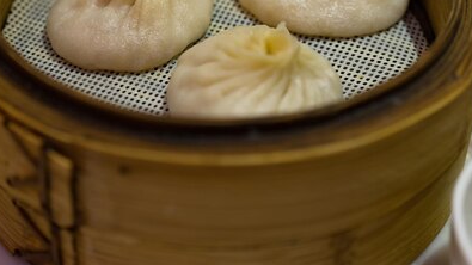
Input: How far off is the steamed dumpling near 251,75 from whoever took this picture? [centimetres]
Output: 40.1
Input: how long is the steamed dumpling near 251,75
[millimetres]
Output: 51
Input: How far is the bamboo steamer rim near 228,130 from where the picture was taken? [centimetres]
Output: 36.2
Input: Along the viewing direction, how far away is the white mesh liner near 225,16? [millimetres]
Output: 461
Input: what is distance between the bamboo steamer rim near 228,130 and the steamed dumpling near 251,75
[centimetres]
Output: 4.3
